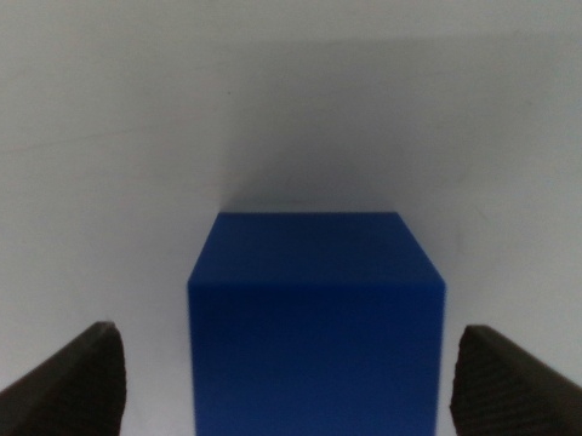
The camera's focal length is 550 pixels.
Using depth, how far is the blue cube @ (314, 317) from the spot at pixel (159, 273) in mm? Digits only.
79

Along the viewing direction, how far away is the spot at pixel (481, 46) in mm? Digits only.
157

The spot at pixel (481, 46) is how far from the spot at pixel (256, 38) in mm? Digits only.
63

For this image, determine the depth of the spot at pixel (220, 182). Answer in mm. Digits only.
170

